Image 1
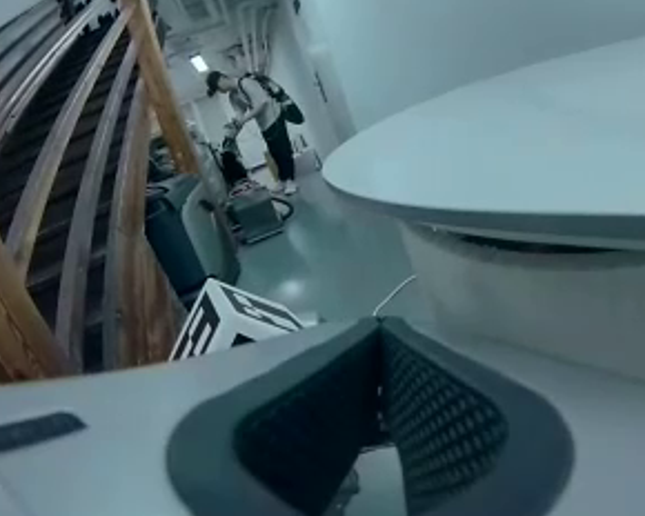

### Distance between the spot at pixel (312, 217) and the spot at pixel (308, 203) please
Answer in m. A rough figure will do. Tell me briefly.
0.4 m or so.

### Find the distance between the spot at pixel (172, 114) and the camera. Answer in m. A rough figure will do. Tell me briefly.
I'd estimate 2.3 m.

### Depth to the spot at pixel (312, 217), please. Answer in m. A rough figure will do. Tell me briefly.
I'd say 2.9 m.

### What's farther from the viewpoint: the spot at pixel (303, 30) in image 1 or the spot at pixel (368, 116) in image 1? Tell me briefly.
The spot at pixel (303, 30) in image 1 sits farther back.

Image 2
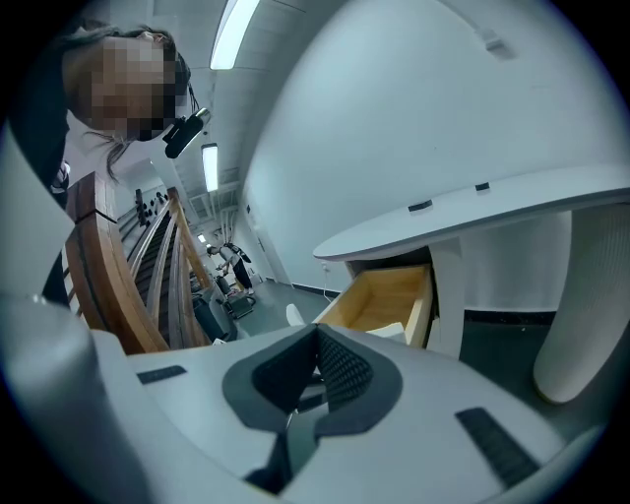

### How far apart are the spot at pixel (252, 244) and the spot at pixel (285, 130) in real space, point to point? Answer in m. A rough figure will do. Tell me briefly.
I'd say 3.2 m.

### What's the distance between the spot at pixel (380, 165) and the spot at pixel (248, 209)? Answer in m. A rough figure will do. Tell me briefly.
~3.0 m

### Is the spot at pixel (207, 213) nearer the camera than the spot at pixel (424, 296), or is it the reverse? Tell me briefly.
The spot at pixel (424, 296) is in front.

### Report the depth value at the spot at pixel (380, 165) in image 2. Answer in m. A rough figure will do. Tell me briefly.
Approximately 0.8 m.

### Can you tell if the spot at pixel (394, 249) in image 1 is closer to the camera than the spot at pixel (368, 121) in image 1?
Yep.

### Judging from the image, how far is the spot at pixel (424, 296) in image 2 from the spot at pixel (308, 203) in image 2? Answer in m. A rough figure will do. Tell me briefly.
They're about 1.3 m apart.

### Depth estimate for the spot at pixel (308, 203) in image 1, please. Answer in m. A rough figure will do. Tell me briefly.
It's 3.3 m away.

